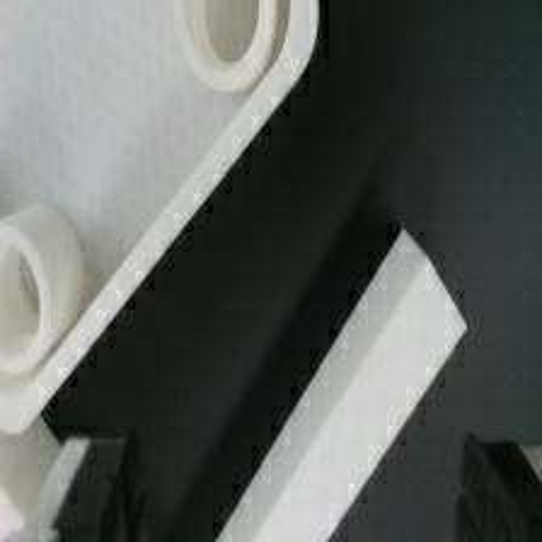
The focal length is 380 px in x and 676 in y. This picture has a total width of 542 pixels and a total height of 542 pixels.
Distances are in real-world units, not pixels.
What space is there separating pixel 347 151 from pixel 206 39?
0.200 feet

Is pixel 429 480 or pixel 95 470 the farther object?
pixel 429 480

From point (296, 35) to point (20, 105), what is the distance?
0.383 feet

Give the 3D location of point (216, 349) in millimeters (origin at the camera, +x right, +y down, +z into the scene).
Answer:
(-26, 21, 170)

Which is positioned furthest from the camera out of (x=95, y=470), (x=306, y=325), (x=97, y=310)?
(x=306, y=325)

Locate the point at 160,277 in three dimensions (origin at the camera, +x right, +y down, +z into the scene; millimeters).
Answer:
(-49, 3, 166)

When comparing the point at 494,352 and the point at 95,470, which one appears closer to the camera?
the point at 95,470

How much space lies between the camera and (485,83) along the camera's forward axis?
0.15 meters

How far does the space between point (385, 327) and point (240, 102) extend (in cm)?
7.6

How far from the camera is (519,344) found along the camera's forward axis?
0.17m

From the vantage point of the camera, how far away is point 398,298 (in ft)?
0.46

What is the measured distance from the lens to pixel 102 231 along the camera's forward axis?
164 mm

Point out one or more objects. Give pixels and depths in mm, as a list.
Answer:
- white bar (388,339): 140 mm

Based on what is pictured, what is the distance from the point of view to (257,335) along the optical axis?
0.17m

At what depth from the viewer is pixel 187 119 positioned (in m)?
0.16

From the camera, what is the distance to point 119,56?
154 mm

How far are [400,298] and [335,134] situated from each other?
46 millimetres

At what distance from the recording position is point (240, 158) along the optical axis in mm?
159
